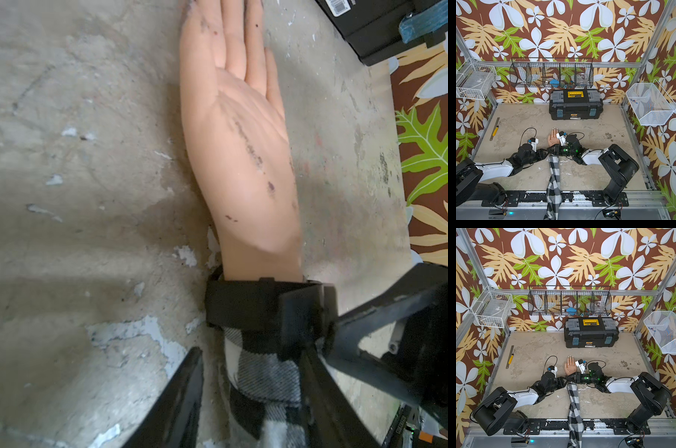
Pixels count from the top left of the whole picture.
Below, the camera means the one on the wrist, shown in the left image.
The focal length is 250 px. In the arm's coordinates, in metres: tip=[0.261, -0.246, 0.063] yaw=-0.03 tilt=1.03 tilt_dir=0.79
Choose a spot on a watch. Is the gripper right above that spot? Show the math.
Watch: pixel (243, 307)
Going straight down, the gripper lands at: (177, 340)
Error right in the picture ~ 0.011 m
Error up in the picture ~ 0.017 m
Picture right, in the arm's axes = (cos(yaw), sin(yaw)) = (cos(-0.03), sin(-0.03)) = (1.000, -0.030)
Picture up, in the arm's axes = (-sin(yaw), cos(yaw)) = (0.030, 1.000)
Move = error right * picture right + error up * picture up = 0.011 * (1.000, -0.030) + 0.017 * (0.030, 1.000) = (0.012, 0.017) m
Target = tip + move = (0.261, -0.246) + (0.012, 0.017) = (0.273, -0.229) m
Length of the move = sqrt(0.012**2 + 0.017**2) = 0.021 m
Lined up (within 0.02 m)? 0.021 >= 0.02, so no
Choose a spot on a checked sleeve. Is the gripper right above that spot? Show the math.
Checked sleeve: pixel (266, 380)
Going straight down, the gripper lands at: (177, 340)
Error right in the picture ~ 0.018 m
Error up in the picture ~ -0.012 m
Picture right, in the arm's axes = (cos(yaw), sin(yaw)) = (cos(-0.03), sin(-0.03)) = (1.000, -0.030)
Picture up, in the arm's axes = (-sin(yaw), cos(yaw)) = (0.030, 1.000)
Move = error right * picture right + error up * picture up = 0.018 * (1.000, -0.030) + (-0.012) * (0.030, 1.000) = (0.018, -0.013) m
Target = tip + move = (0.261, -0.246) + (0.018, -0.013) = (0.279, -0.259) m
Length of the move = sqrt(0.018**2 + (-0.013)**2) = 0.022 m
Lined up (within 0.02 m)? 0.022 >= 0.02, so no
